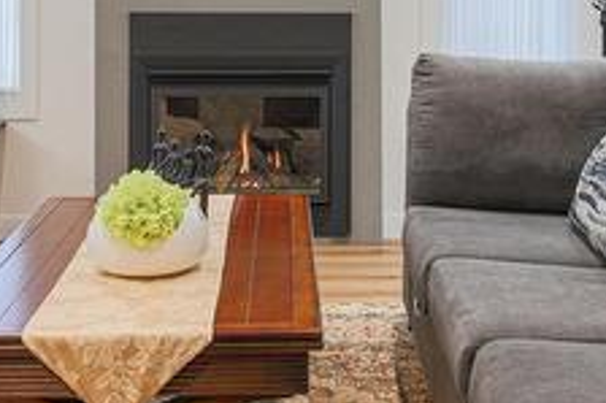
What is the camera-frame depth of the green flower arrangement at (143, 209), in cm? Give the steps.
Opposite edges: (106, 190), (178, 229)
True size across the view ≈ 18.8 cm
Apparent size = sqrt((178 - 106)^2 + (229 - 190)^2) = 82 px
Focal length ≈ 1030 px
Distance from the camera = focal length * true size / apparent size = 1030 * 18.8 / 82 = 236.1 cm
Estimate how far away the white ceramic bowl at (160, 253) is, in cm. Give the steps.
Opposite edges: (88, 254), (208, 231)
True size across the view ≈ 28.5 cm
Apparent size = sqrt((208 - 88)^2 + (254 - 231)^2) = 122 px
Distance from the camera = focal length * true size / apparent size = 1030 * 28.5 / 122 = 240.6 cm
